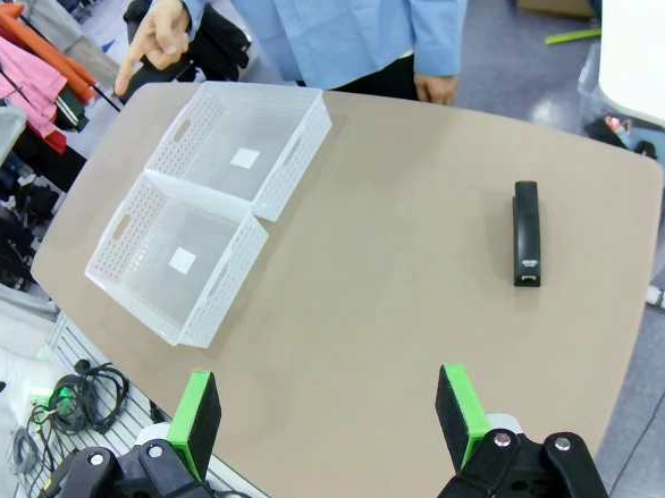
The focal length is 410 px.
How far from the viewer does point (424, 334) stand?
466mm

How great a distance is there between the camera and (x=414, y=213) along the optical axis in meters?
0.535

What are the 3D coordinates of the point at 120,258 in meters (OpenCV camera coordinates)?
(-0.384, 0.015, 0.682)

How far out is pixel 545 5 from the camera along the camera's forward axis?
1.687 m

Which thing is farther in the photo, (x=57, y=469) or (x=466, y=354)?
(x=57, y=469)

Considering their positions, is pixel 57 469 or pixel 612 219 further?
pixel 57 469

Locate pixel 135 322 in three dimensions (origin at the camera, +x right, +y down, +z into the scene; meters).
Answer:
(-0.336, 0.125, 0.642)

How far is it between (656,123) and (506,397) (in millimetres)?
464

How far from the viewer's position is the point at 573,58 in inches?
62.43

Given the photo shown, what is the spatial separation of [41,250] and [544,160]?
110.9 cm

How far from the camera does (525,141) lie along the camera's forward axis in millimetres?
516

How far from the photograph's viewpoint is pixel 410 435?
42.3cm

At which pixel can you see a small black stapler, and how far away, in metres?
[527,231], 0.427 metres

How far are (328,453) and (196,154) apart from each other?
0.584 metres

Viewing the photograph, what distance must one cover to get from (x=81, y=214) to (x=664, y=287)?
1767 mm

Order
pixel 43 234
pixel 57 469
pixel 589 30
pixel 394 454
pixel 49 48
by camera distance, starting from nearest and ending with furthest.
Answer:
pixel 394 454 < pixel 57 469 < pixel 49 48 < pixel 589 30 < pixel 43 234

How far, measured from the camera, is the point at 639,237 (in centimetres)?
40.6

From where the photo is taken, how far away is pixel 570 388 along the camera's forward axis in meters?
0.377
